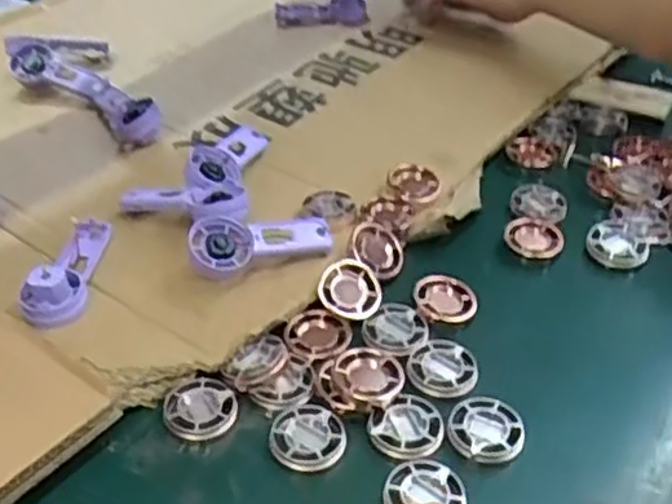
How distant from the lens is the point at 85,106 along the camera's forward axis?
0.69 metres

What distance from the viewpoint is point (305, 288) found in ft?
1.69

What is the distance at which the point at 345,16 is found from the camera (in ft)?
2.66

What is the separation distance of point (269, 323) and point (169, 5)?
1.881 feet

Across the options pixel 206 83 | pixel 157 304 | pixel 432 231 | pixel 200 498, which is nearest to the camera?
pixel 200 498

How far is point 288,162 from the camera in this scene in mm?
622

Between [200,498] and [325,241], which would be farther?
[325,241]

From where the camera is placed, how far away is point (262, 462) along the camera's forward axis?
42.0 cm

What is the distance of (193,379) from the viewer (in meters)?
0.46

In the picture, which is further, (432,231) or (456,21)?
(456,21)

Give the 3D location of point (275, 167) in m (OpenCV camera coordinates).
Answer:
(-0.046, -0.065, 0.624)

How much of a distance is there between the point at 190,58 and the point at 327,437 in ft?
1.48

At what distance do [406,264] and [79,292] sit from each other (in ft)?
0.69

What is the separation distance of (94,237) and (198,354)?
0.13 meters

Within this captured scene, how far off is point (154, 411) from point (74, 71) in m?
0.37

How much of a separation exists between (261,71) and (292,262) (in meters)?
0.31

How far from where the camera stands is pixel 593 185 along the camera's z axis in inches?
24.12

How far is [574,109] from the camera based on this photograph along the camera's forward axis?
697 mm

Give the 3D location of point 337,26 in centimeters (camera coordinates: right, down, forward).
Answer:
(0.2, -22.0, 80.1)

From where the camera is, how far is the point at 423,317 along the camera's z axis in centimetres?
49.7

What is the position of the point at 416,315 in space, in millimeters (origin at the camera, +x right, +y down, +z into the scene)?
(49, 39, 498)

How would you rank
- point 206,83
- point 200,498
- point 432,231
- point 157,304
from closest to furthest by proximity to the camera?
point 200,498, point 157,304, point 432,231, point 206,83
